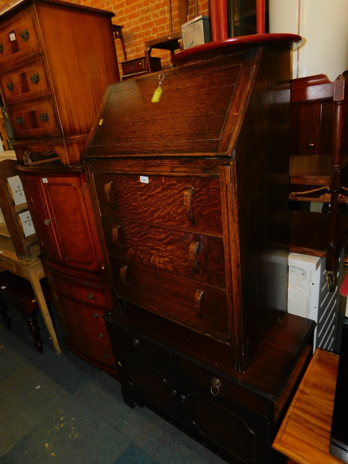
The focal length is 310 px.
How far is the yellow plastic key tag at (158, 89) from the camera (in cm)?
115.2
